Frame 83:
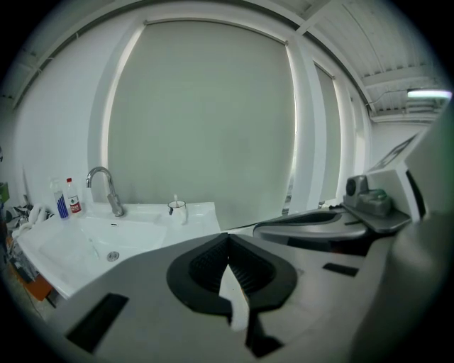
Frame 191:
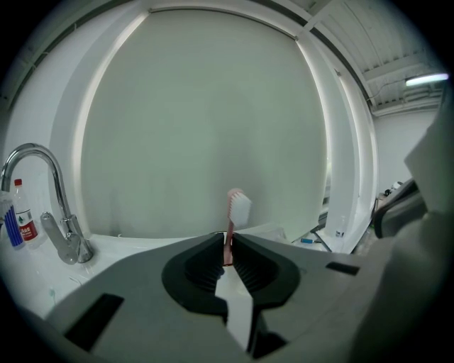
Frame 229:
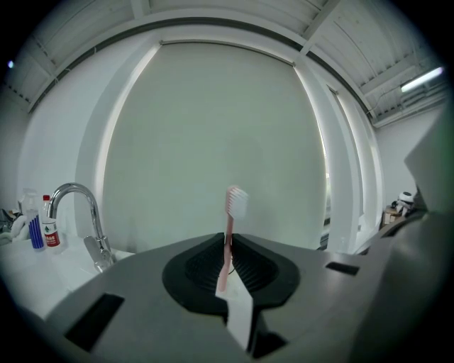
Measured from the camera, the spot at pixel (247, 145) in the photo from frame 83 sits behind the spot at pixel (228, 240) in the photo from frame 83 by sixty-eight centimetres.
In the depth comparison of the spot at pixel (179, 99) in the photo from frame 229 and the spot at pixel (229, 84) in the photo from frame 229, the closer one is the spot at pixel (179, 99) in the photo from frame 229.
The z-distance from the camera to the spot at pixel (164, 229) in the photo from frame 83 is forty centimetres.
